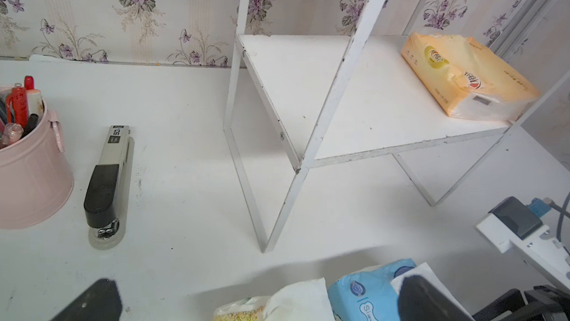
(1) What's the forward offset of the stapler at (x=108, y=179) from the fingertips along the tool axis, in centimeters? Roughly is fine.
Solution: 20 centimeters.
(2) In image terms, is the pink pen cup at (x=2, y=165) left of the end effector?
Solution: Yes.
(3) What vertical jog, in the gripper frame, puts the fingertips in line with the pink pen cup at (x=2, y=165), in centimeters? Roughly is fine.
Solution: Down by 6 centimeters.
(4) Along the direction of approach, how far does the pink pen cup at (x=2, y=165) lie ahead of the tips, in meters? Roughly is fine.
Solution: 0.16 meters.
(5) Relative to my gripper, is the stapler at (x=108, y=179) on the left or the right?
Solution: Left.
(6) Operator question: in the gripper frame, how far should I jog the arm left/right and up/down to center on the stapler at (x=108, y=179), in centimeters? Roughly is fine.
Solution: Left by 17 centimeters and down by 11 centimeters.
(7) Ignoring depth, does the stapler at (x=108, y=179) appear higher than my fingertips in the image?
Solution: Yes.
